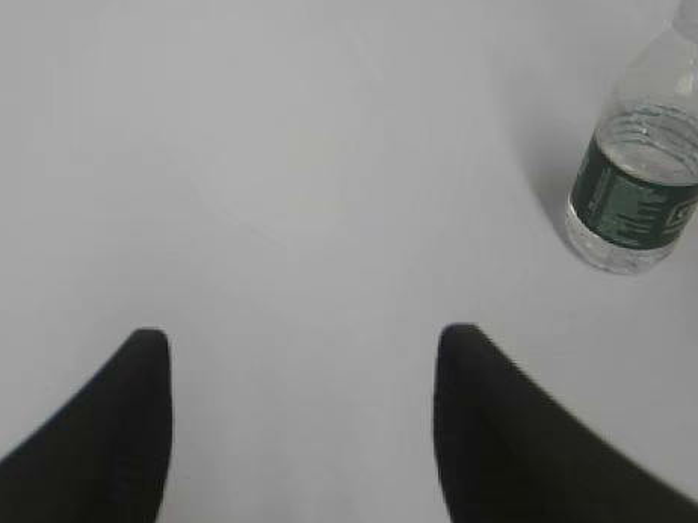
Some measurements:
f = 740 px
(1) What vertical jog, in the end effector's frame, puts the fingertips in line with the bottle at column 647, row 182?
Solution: Down: 0.058 meters.
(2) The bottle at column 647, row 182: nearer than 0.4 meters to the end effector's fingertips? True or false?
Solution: True.
